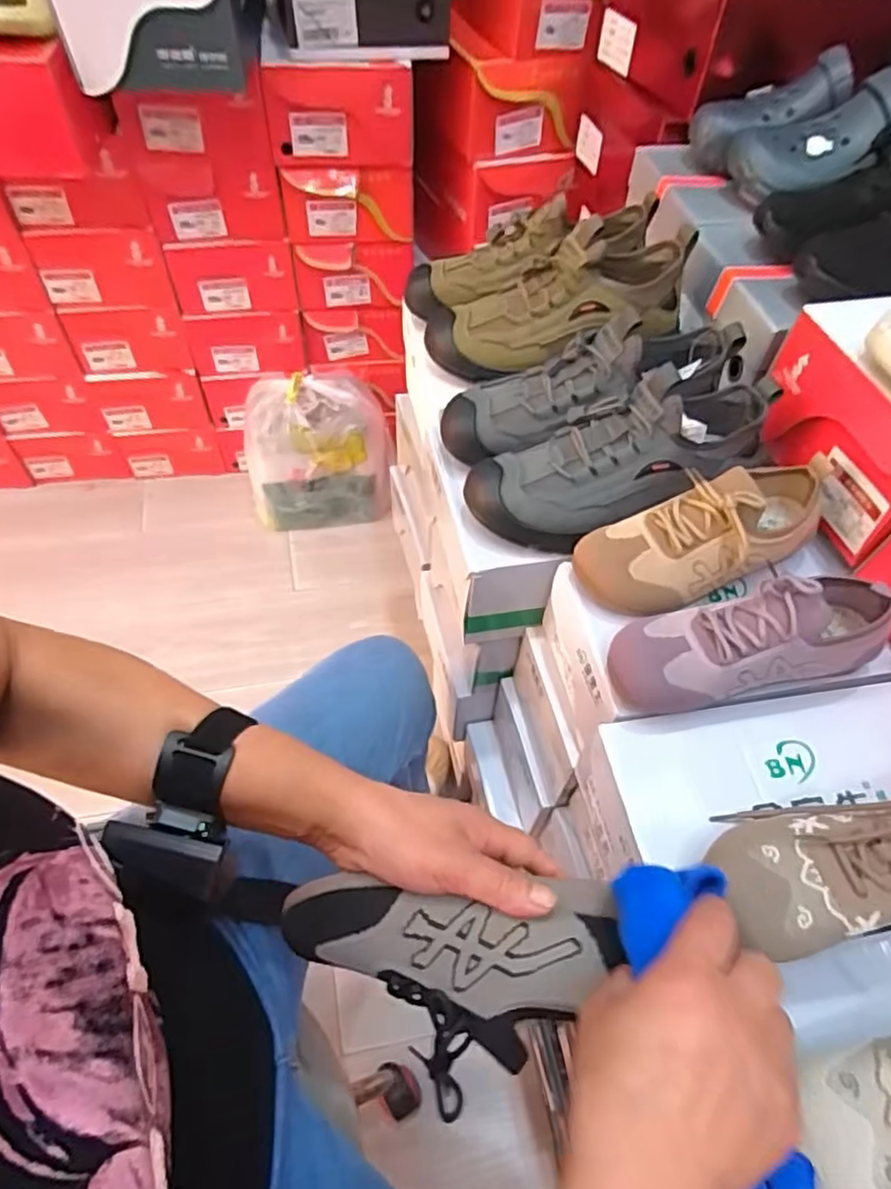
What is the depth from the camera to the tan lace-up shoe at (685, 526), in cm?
54.1
